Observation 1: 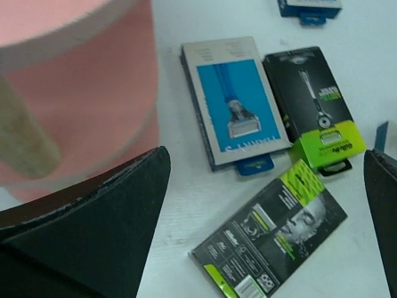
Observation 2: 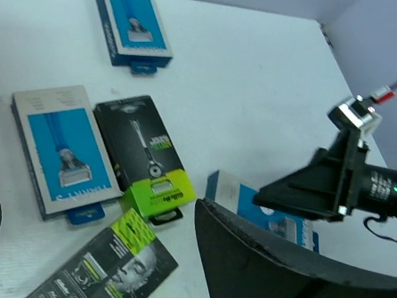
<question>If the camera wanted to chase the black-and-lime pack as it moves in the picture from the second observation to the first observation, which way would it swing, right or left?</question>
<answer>right</answer>
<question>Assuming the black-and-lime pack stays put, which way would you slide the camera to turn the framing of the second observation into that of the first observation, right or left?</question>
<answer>left</answer>
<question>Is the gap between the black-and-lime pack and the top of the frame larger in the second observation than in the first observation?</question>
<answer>yes</answer>
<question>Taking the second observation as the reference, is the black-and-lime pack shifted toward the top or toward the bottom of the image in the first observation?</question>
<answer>toward the top</answer>
